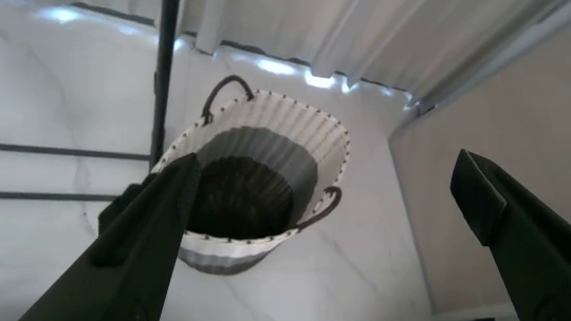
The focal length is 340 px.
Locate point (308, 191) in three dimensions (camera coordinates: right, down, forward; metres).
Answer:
(0.068, 0.092, 1.011)

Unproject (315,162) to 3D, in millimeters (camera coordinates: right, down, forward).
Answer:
(91, 5, 1024)

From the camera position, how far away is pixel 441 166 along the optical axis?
4.417 feet

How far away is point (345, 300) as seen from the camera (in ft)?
3.890

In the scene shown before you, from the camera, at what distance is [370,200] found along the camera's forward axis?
140.5 centimetres

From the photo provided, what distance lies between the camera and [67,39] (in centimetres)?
118.1

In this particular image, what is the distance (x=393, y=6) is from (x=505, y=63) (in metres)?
0.451

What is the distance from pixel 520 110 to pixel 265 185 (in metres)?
0.887

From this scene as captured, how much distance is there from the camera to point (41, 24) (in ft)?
3.834

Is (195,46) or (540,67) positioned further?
(195,46)

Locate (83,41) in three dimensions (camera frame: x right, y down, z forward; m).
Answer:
(-0.690, -0.406, 1.199)

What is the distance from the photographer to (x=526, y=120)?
108.0 cm

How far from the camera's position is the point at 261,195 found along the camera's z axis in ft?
3.886

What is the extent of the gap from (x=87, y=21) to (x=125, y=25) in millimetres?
121

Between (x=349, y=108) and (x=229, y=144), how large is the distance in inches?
29.47

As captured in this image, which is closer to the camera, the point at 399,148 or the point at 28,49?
the point at 28,49

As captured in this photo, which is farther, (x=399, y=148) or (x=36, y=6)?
(x=399, y=148)

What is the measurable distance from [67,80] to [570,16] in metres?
1.629

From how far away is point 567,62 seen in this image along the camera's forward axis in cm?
99.3

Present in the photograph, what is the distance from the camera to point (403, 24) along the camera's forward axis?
4.393ft

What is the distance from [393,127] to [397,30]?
1.516ft
